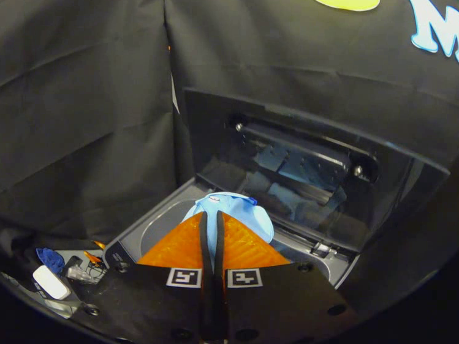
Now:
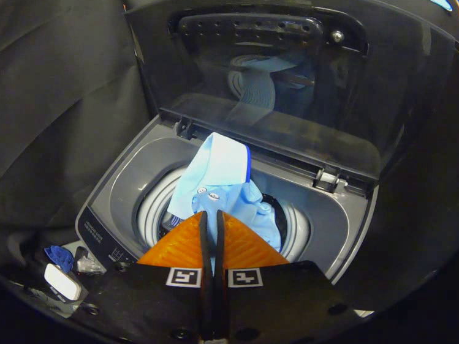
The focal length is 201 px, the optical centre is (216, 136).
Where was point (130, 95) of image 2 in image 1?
[160, 136]
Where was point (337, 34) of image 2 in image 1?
[358, 170]
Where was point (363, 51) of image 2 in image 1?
[372, 181]
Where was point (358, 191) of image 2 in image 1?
[343, 257]
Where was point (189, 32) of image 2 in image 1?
[242, 133]
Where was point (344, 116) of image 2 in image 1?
[345, 211]
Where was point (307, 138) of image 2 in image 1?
[316, 217]
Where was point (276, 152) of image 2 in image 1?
[287, 227]
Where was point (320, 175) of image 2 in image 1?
[318, 245]
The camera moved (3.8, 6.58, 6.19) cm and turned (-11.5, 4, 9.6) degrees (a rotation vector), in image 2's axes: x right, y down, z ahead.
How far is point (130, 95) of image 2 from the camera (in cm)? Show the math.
Match in image 1: (160, 136)
Lens distortion: too large to triangulate
Estimated depth ~ 68.9 cm
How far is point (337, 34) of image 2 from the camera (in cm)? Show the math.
Match in image 1: (358, 170)
Lens distortion: too large to triangulate
Estimated depth ~ 11.3 cm
